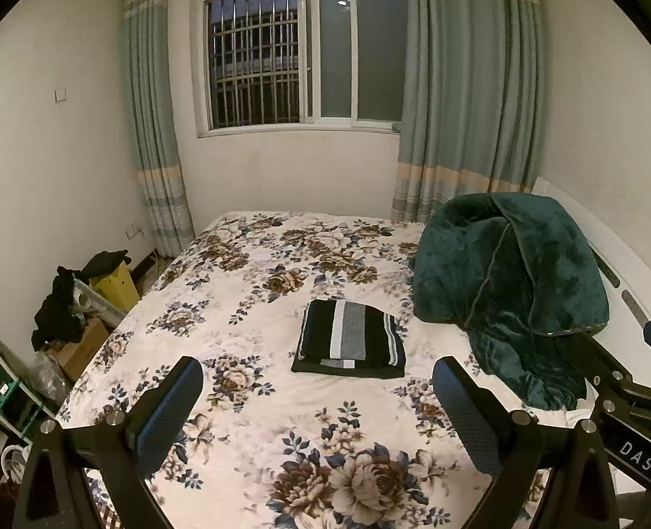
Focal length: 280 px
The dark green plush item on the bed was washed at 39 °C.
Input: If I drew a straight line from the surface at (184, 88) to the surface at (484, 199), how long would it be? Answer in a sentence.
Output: The estimated distance from the surface at (484, 199) to the surface at (184, 88) is 204.4 cm.
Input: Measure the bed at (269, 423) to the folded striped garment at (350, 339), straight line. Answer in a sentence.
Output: From the bed at (269, 423) to the folded striped garment at (350, 339) it is 31.2 cm.
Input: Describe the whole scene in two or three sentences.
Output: A bed with a floral sheet fills the middle of a bedroom, with a folded dark striped cloth item on it and a bunched-up dark green plush item near the headboard. Behind it is a window with bars outside, framed by grey-green curtains, and some boxes and dark cloth are piled by the left wall. Black robot gripper parts reach in from the bottom and right of the view.
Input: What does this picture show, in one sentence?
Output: It shows a bedroom where black robot grippers are in front of a flower-patterned bed with fabric items lying on it.
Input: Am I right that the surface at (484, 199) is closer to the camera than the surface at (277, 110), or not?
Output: Yes
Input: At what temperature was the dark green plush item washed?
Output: It was washed at 39 °C.
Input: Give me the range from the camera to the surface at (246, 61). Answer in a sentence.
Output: From the look of it, the surface at (246, 61) is 176.4 cm from the camera.
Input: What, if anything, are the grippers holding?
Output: The grippers aren't holding anything.
